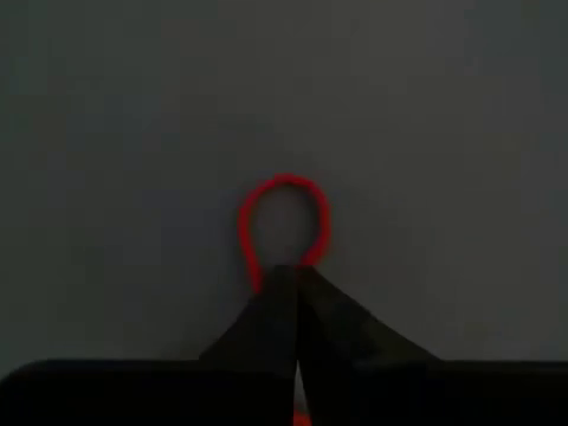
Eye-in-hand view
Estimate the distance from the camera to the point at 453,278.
116 millimetres
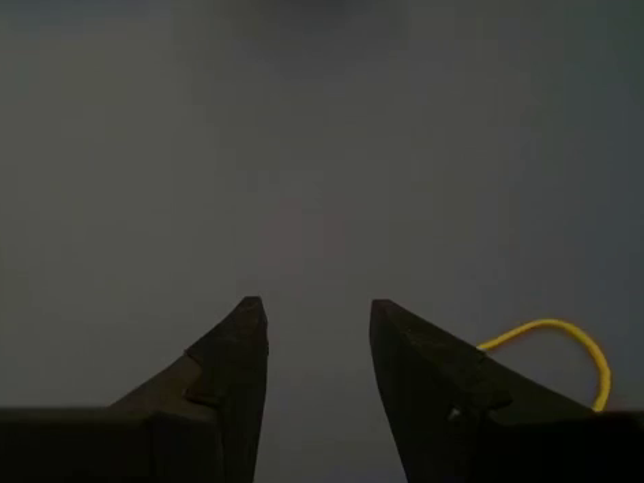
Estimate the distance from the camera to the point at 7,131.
258 millimetres
